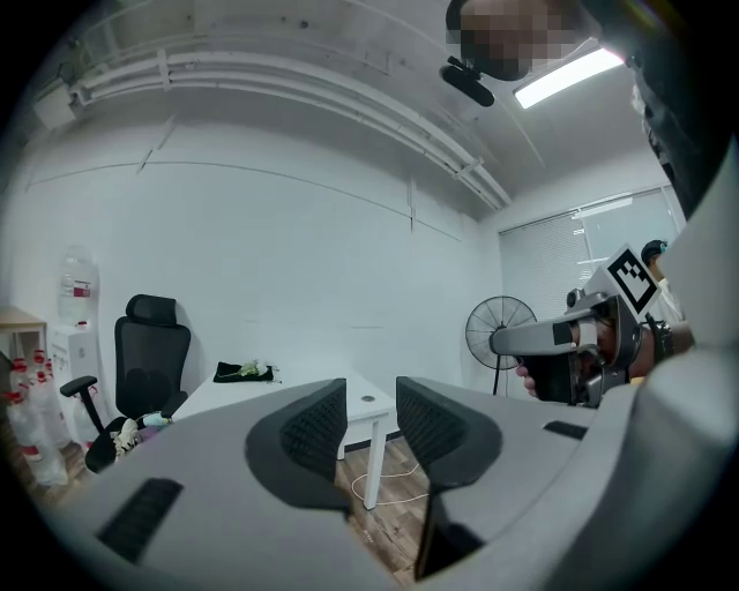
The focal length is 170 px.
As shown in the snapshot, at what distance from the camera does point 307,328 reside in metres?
1.14

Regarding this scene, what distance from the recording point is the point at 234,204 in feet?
3.10

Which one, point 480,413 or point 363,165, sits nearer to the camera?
point 480,413

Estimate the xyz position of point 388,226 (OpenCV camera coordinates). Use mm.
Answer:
(159, -621, 1532)

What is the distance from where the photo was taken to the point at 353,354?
4.198 ft

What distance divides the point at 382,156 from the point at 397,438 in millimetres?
2892

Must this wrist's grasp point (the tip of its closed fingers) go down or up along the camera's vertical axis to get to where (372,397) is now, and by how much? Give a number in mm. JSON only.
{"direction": "down", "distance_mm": 461}

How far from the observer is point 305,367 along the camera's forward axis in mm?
1104

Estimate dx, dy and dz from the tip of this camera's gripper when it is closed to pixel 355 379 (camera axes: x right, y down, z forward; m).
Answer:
(-0.109, 0.478, 0.918)

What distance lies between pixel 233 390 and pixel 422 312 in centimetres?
154.4

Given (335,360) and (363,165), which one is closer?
(335,360)

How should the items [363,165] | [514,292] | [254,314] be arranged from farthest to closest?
1. [514,292]
2. [363,165]
3. [254,314]

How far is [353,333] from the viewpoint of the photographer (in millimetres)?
1294

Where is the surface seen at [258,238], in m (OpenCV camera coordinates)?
(-0.755, -0.376, 1.019)

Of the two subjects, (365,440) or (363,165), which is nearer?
(365,440)

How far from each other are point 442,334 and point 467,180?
5.898 feet

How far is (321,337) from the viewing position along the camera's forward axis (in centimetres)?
117.6

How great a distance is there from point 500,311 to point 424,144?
1900 mm

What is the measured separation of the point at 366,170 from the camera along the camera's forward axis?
4.860 feet

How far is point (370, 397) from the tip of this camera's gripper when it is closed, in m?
0.82

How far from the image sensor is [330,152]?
1315 mm

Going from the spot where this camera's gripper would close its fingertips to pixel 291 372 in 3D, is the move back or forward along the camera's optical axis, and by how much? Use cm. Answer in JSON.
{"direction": "forward", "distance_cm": 90.2}

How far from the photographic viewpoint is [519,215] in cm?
181.9

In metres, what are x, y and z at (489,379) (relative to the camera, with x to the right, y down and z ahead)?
(1.567, 1.129, 1.932)

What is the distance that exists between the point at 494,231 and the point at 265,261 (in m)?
2.79

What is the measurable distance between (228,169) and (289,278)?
39.14 inches

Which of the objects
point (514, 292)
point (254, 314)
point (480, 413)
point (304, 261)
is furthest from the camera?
point (514, 292)
